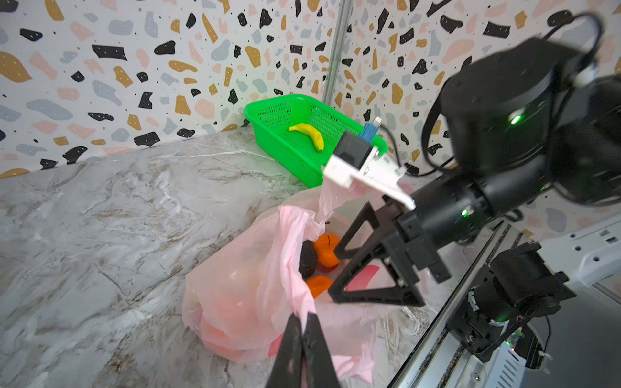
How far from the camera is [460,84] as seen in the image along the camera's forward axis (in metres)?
0.16

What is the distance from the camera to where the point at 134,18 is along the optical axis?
1.495 feet

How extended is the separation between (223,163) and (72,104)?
0.32m

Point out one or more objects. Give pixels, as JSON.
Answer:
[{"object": "plastic bag", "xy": [241, 285]}]

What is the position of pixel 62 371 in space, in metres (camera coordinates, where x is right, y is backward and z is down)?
(-0.308, -0.274, 0.195)

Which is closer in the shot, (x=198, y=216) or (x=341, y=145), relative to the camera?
(x=341, y=145)

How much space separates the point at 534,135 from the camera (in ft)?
0.47

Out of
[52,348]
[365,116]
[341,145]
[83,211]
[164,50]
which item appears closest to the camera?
[341,145]

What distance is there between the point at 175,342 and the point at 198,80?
58.7cm

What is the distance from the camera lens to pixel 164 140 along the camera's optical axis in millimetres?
628

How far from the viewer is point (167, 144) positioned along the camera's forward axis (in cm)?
63.6

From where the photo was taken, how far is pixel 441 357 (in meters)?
0.36

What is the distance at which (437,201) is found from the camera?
0.648ft

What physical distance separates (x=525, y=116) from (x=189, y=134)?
0.74 m

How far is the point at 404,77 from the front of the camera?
27.06 inches

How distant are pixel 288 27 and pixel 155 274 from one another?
2.338ft

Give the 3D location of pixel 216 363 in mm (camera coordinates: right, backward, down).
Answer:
(-125, -304, 206)

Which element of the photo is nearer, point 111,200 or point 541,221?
point 111,200
